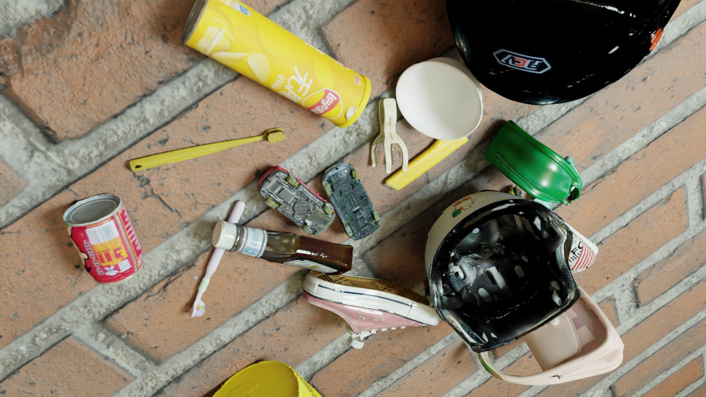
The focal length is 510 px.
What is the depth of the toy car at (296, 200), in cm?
68.7
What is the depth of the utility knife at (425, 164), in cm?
74.8
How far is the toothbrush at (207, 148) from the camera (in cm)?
62.6
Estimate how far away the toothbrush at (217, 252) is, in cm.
70.4
